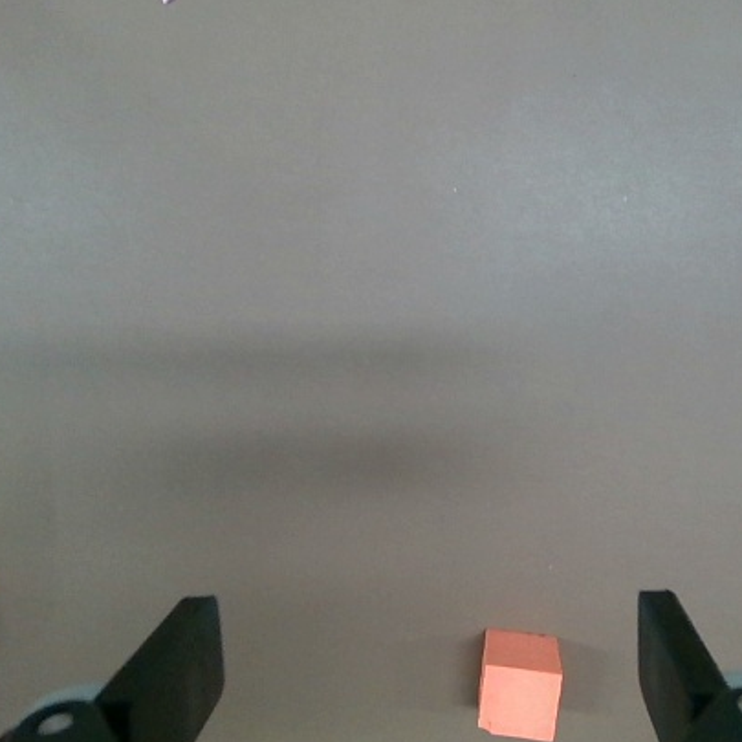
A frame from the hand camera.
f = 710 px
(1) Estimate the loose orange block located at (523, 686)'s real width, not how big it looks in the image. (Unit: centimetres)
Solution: 6.7 cm
